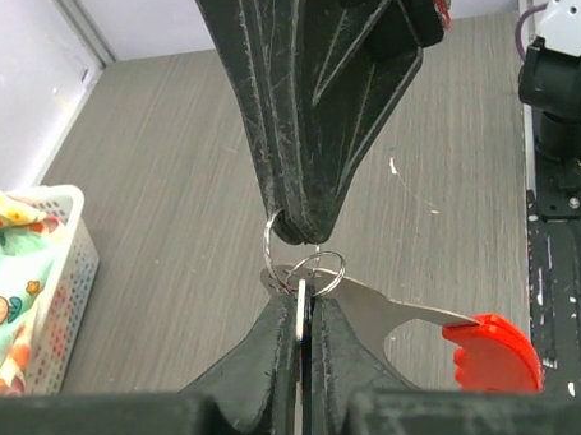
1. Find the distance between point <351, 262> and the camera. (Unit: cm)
61.1 centimeters
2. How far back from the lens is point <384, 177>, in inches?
26.4 inches
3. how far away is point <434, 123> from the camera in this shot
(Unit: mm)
701 millimeters
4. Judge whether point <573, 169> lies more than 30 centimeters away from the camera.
Yes
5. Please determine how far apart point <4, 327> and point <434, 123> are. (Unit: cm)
54.0 centimeters
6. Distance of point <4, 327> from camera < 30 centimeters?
No
